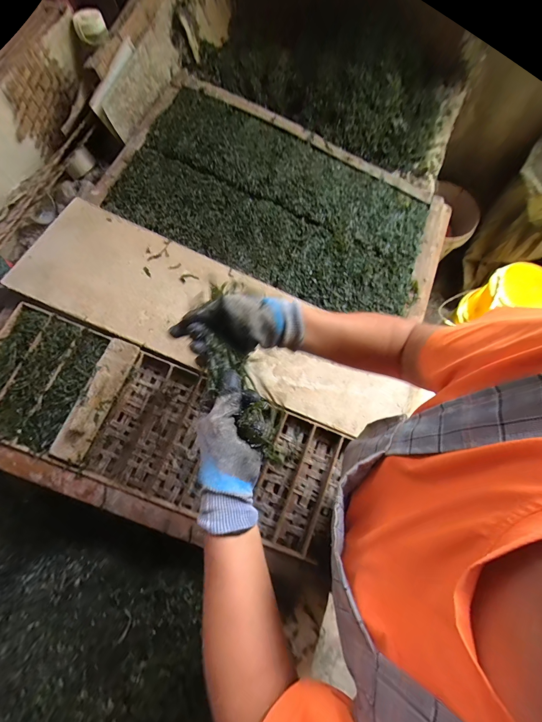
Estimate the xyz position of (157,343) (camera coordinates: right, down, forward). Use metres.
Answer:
(-0.213, -0.034, 0.559)

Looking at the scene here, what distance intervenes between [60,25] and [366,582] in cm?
115.2

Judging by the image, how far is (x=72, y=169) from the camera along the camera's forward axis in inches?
29.13

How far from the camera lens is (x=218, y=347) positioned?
0.386 m

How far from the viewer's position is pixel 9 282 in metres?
0.539

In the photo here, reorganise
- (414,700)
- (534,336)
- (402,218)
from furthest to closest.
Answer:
(402,218)
(534,336)
(414,700)

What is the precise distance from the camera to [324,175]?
730 millimetres

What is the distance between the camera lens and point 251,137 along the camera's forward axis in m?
0.711

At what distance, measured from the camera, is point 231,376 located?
14.33 inches

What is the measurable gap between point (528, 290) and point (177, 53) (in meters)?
1.417

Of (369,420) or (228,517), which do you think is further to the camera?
(369,420)

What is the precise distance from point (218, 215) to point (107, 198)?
23.9 centimetres

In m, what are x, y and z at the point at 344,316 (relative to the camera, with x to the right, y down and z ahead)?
(0.100, -0.061, 0.405)

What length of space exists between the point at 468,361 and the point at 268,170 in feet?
2.156

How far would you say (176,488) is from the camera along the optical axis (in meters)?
0.541

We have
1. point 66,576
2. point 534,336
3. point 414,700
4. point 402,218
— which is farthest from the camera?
point 402,218

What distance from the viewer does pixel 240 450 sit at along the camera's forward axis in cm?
32.4

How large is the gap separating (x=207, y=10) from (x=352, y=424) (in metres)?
1.317

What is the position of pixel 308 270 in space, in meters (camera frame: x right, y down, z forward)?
(0.086, -0.207, 0.676)

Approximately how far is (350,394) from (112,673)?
609mm

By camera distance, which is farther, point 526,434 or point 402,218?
point 402,218

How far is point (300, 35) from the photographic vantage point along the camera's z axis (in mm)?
841

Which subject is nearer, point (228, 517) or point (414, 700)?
point (414, 700)
